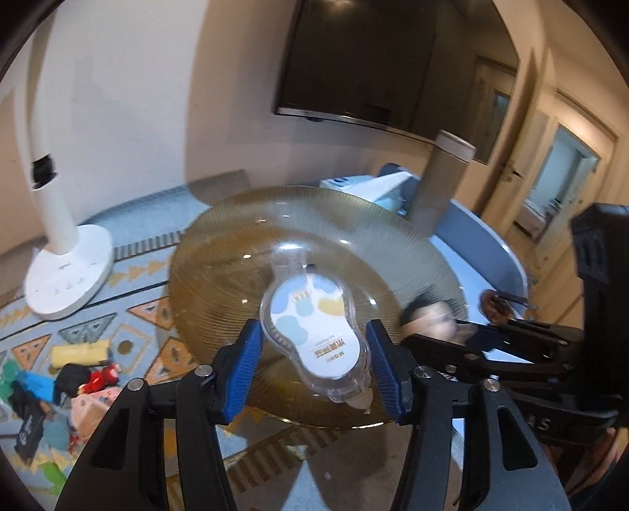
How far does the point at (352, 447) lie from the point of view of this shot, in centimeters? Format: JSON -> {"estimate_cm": 15.2}
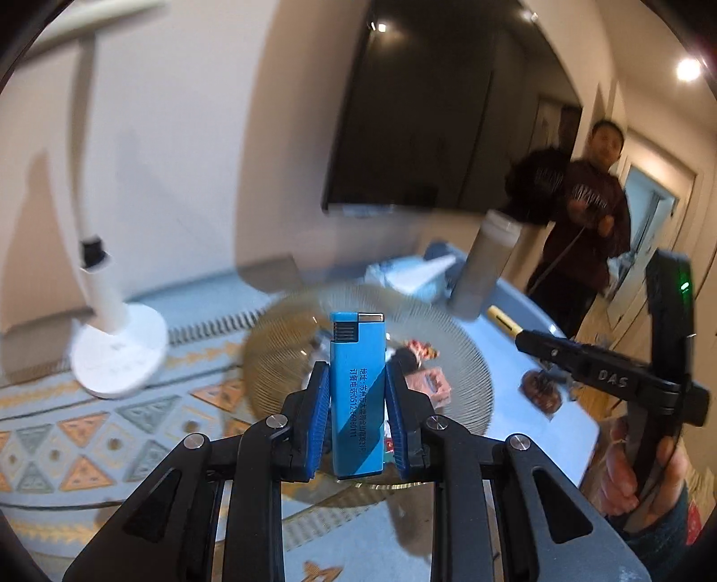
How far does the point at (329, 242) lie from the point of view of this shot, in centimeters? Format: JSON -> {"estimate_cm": 49.9}
